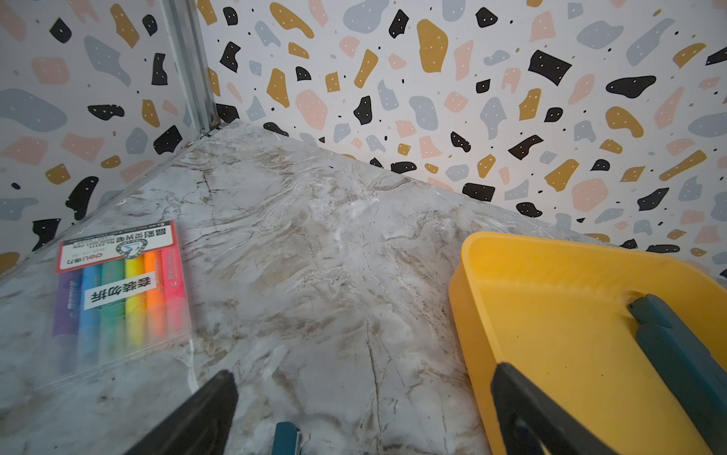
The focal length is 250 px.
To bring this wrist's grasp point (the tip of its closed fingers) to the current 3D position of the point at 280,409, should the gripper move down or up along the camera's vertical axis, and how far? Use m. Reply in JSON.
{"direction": "down", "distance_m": 0.078}

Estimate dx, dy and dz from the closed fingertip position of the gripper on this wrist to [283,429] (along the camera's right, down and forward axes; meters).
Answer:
(-0.053, 0.076, 0.084)

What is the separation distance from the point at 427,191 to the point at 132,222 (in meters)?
0.407

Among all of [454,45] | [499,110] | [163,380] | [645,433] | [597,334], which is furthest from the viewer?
[499,110]

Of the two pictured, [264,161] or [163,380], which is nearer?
[163,380]

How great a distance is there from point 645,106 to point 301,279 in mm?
491

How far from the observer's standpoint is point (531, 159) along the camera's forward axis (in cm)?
41.0

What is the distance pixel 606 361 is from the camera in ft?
0.924

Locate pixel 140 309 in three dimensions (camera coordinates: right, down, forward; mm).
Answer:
(-188, 58, 219)

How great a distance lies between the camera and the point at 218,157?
0.389 metres

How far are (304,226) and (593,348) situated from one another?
363mm

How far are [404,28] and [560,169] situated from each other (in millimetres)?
314

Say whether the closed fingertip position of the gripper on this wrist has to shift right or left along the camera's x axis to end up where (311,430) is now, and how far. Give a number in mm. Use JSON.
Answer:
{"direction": "left", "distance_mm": 37}

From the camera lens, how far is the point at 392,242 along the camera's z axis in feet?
1.132

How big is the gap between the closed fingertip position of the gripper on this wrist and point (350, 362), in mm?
152

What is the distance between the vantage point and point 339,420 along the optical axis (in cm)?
20.6

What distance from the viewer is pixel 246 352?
225mm

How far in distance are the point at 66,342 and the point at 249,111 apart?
15.41 inches

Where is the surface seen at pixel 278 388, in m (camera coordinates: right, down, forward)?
(-0.067, 0.118, 0.212)

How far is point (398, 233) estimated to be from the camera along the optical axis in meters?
0.357

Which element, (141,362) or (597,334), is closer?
(141,362)

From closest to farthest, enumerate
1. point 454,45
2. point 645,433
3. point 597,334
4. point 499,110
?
point 645,433
point 597,334
point 454,45
point 499,110

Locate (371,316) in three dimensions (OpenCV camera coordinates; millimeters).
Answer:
(13, 79, 270)

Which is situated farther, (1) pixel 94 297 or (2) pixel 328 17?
(2) pixel 328 17

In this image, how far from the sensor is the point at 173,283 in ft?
0.781

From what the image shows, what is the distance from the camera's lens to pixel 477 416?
22.6 cm

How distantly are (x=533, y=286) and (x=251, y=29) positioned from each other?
516mm
